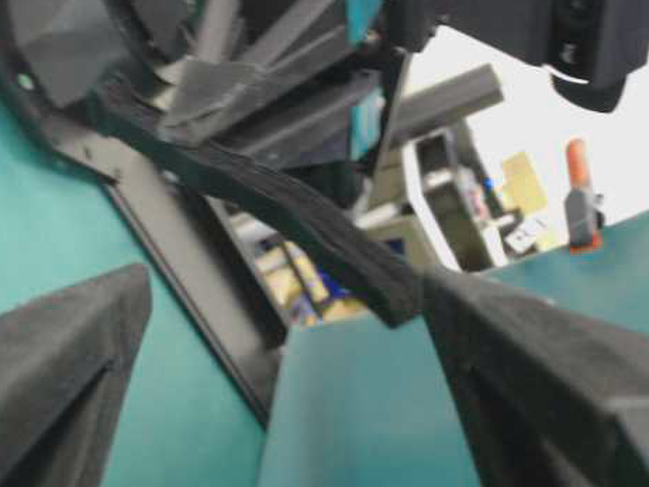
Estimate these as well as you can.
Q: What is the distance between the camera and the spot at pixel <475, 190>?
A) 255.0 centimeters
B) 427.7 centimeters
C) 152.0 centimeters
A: A
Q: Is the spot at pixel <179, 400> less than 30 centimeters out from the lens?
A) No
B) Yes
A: A
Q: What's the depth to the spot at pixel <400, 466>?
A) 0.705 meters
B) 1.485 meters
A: A
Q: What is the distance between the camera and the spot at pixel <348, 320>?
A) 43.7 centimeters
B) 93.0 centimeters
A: B
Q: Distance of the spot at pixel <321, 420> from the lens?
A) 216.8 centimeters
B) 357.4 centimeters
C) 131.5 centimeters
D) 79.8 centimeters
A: D
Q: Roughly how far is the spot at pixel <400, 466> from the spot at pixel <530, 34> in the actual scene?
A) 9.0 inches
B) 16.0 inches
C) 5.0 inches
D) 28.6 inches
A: B
